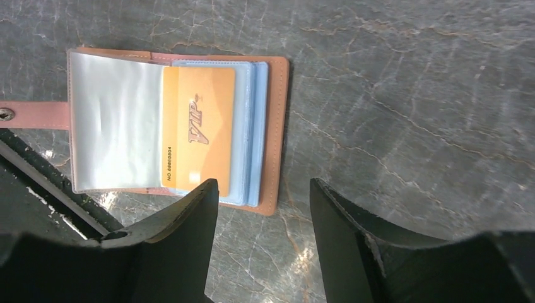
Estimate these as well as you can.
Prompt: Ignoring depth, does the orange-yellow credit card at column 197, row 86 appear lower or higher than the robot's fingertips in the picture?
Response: Higher.

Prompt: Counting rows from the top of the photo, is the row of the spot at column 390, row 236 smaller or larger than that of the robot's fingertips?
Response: Larger.

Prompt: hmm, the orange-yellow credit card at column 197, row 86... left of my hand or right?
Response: left

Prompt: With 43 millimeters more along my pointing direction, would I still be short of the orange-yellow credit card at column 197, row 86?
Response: Yes.

